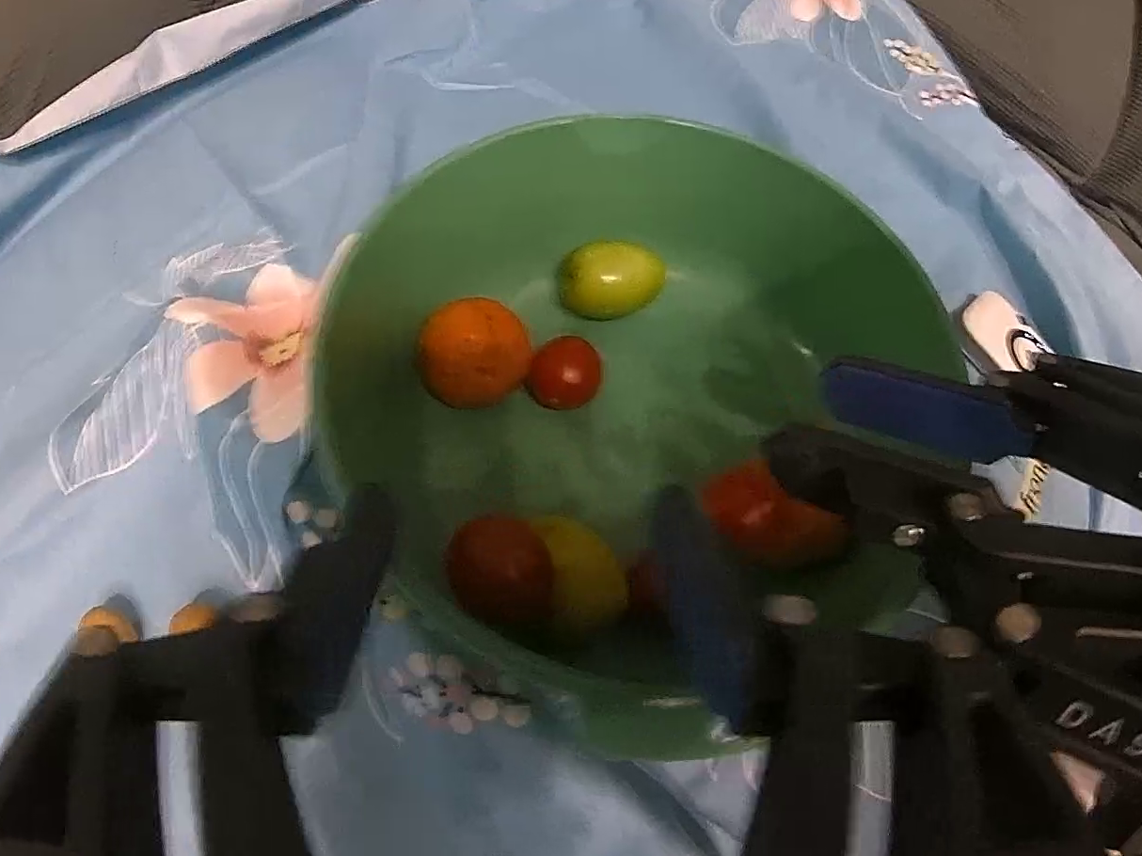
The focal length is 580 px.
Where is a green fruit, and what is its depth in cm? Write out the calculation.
Position in the image: (612, 280)
Endpoints: (558, 280), (665, 280)
Apparent span = 665 - 558 = 107 px
Real span ≈ 4.6 cm
Depth = focal length · real span / apparent span = 580 · 4.6 / 107 = 24.9 cm
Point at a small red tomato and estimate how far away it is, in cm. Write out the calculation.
Position in the image: (565, 374)
Endpoints: (528, 373), (602, 373)
Apparent span = 602 - 528 = 74 px
Real span ≈ 2.8 cm
Depth = focal length · real span / apparent span = 580 · 2.8 / 74 = 21.9 cm
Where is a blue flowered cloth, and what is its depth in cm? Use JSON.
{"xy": [59, 189], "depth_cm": 32.6}
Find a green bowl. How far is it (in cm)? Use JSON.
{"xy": [624, 151], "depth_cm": 22.1}
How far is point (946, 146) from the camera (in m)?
0.321
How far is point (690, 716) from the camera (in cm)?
10.1
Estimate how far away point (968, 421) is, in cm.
10.9
